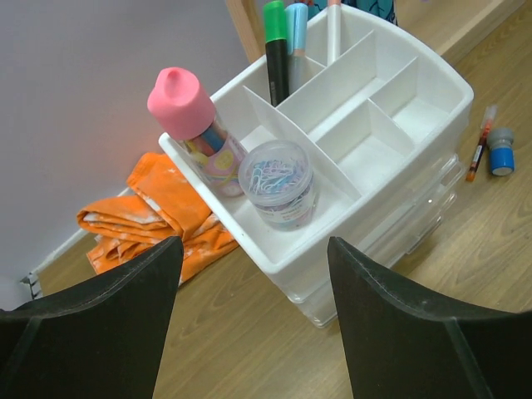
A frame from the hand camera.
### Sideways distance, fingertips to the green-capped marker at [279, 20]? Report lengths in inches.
From here, 0.7 in to the right.

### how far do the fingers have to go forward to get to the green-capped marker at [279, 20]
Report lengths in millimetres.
Still 232 mm.

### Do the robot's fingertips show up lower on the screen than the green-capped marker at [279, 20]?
Yes.

